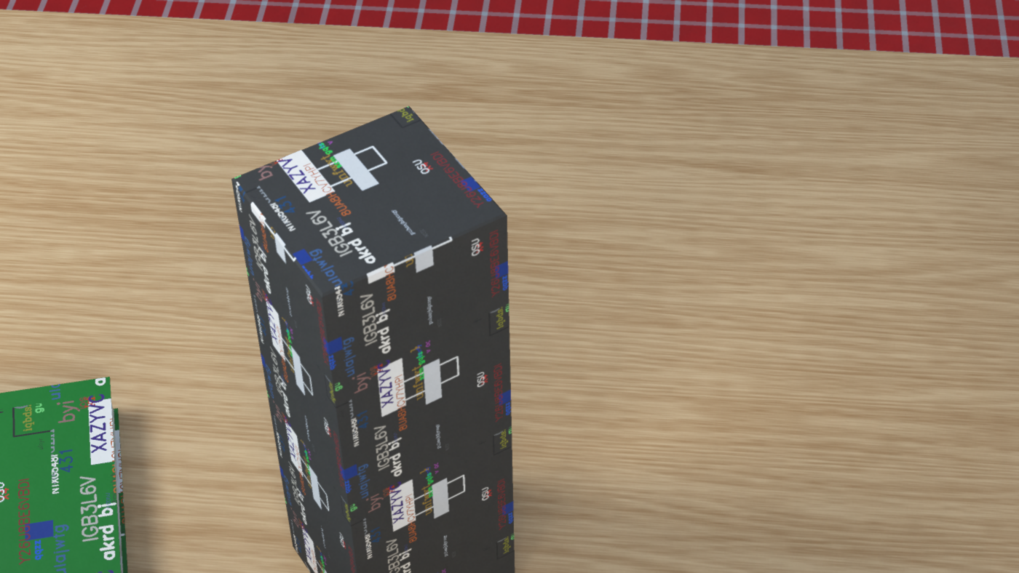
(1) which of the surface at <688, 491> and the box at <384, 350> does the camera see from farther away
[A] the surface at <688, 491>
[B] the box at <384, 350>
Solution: A
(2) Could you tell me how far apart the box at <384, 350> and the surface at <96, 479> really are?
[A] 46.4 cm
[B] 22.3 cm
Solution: B
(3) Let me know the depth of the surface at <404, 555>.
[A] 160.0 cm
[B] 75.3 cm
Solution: B
